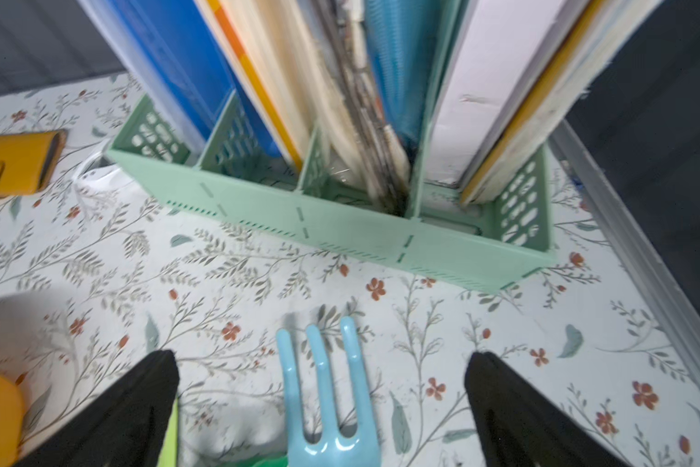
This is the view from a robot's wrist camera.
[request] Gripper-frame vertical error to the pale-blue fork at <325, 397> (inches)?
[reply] Down 5.8in
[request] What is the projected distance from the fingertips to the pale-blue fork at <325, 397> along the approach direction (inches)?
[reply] Approximately 3.2in
